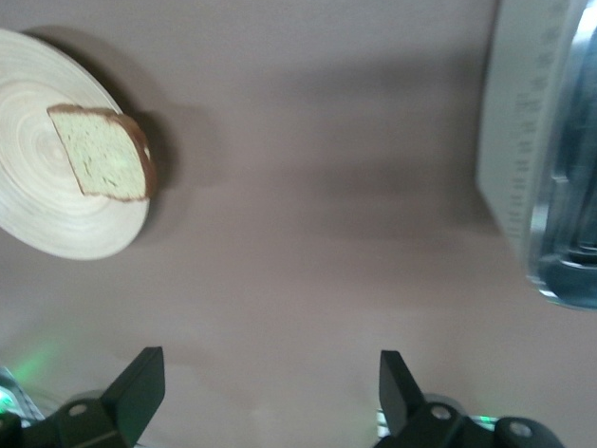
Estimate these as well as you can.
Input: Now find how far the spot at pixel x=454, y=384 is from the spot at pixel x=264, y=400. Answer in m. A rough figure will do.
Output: They're about 0.34 m apart.
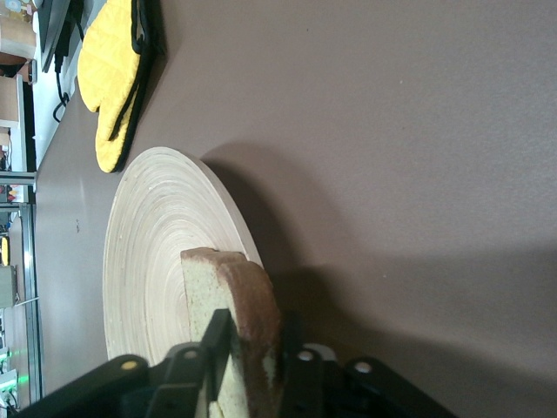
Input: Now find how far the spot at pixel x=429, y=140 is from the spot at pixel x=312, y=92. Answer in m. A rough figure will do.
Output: They're about 0.08 m apart.
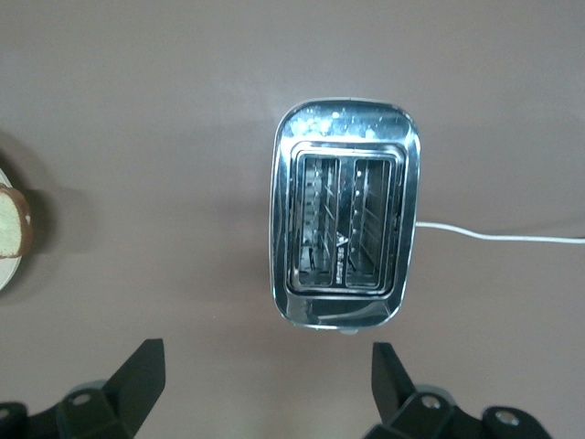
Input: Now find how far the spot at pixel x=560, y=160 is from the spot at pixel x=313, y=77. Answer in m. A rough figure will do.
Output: They're about 0.40 m apart.
